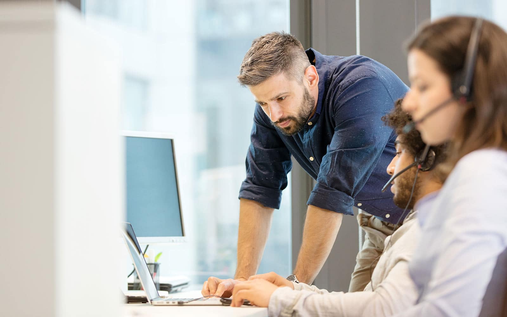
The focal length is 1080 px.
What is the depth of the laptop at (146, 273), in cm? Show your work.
Endpoints: (123, 222), (222, 305)
Real size ≈ 31.0 cm
Size in the image = √((222 - 123)² + (305 - 222)²) = 129 px
Distance = focal length × real size / size in the image = 1080 × 31.0 / 129 = 259.5 cm
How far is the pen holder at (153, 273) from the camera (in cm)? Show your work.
Endpoints: (157, 262), (157, 290)
Real size ≈ 7.7 cm
Size in the image = 290 - 262 = 28 px
Distance = focal length × real size / size in the image = 1080 × 7.7 / 28 = 297.0 cm
